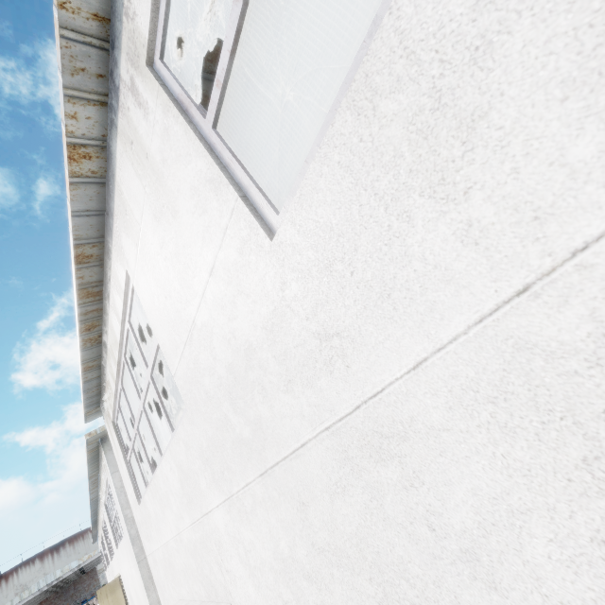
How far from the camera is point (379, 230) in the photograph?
119 centimetres

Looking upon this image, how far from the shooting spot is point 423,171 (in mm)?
1029

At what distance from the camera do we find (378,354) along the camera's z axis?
1.30m

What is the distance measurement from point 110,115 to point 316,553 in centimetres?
454

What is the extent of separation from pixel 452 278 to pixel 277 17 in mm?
4469

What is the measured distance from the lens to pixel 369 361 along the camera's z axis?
4.41 ft

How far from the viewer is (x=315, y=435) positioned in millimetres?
1718

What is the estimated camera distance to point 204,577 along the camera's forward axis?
155 inches

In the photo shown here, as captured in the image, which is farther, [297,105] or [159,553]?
[159,553]

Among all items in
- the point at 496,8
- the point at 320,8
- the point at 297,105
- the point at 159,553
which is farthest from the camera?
the point at 159,553

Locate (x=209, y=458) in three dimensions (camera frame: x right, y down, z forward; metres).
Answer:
(-0.93, 1.55, 3.02)

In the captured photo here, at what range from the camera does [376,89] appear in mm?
1096

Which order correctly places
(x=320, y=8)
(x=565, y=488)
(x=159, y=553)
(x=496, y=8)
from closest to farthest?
1. (x=496, y=8)
2. (x=565, y=488)
3. (x=320, y=8)
4. (x=159, y=553)

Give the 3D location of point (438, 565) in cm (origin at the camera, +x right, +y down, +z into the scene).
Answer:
(57, 111, 127)

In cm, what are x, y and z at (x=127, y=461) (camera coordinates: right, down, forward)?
(-423, 384, 729)

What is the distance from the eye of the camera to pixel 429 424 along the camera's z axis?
1.18m

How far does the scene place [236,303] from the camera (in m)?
2.09

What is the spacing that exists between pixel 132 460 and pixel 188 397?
19.2 feet

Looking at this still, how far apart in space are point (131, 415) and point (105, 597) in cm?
1408

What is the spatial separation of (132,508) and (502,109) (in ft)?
33.3

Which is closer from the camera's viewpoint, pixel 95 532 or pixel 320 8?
pixel 320 8

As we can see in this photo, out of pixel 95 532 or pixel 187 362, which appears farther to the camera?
pixel 95 532

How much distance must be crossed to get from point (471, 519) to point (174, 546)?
5644 millimetres
